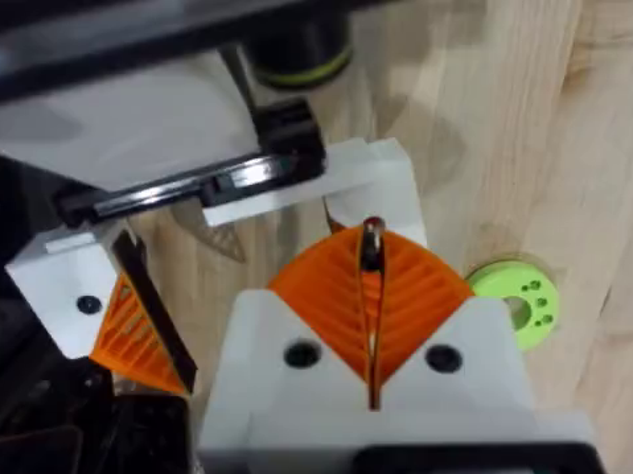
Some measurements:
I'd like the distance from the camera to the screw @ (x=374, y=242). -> 7.4 inches.
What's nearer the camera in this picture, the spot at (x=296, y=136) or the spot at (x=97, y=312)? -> The spot at (x=296, y=136).
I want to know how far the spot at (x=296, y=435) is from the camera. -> 4.4 inches.
